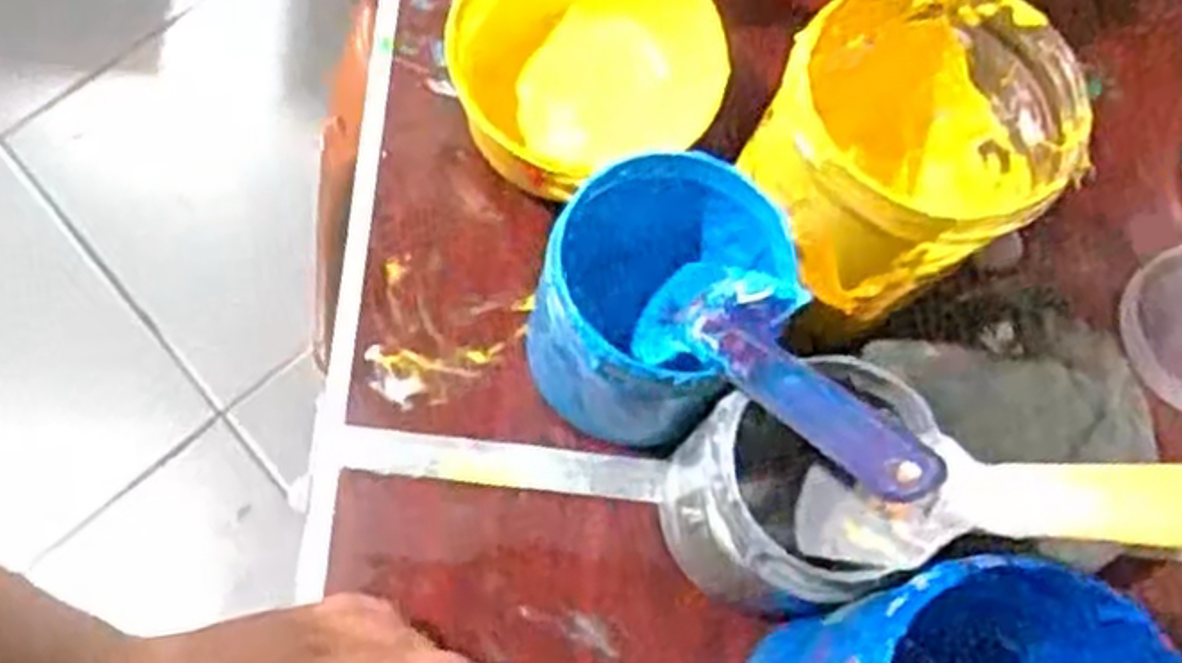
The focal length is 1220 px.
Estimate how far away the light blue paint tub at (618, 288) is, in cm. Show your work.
Opposite edges: (735, 169), (560, 419)
True size: about 11.9 cm
Size in the image = sqrt((735 - 560)^2 + (419 - 169)^2) = 305 px
Depth = focal length * true size / size in the image = 1220 * 11.9 / 305 = 47.6 cm
